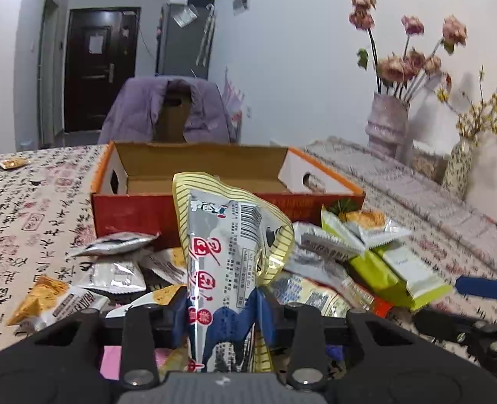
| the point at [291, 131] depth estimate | 160.8 centimeters |
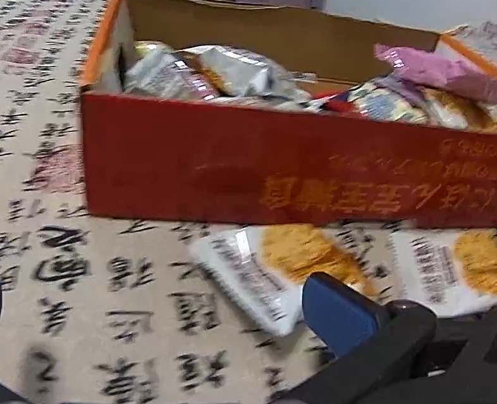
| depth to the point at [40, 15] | 52.0 centimeters |
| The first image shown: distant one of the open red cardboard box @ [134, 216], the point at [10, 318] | the open red cardboard box @ [134, 216] |
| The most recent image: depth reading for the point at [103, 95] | 19.4 centimeters |
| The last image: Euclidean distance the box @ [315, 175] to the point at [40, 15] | 46.2 centimeters |
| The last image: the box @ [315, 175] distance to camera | 23.8 centimeters |
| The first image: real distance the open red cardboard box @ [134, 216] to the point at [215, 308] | 18.5 centimeters |
